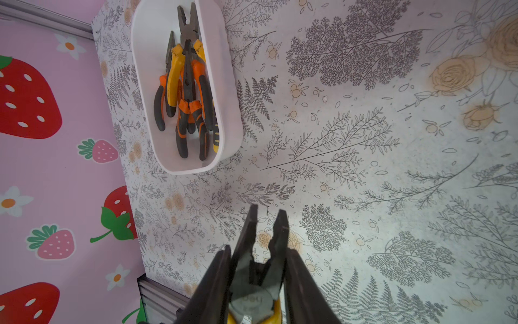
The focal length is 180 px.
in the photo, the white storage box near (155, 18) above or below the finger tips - Above
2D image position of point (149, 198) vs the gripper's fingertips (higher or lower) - Higher
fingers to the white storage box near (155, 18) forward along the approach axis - 29.9 cm
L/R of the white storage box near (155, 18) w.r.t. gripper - Left
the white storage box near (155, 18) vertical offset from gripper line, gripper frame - 14.7 cm up
